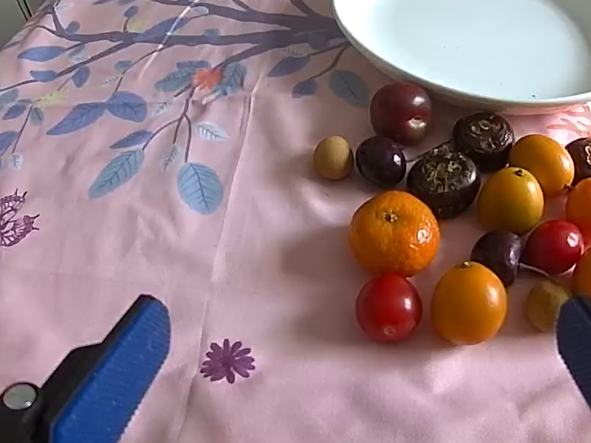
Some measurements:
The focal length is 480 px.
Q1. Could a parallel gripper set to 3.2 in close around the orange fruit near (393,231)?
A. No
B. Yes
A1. B

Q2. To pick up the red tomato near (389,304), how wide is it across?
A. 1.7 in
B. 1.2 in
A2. B

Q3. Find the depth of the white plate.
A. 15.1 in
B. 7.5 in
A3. A

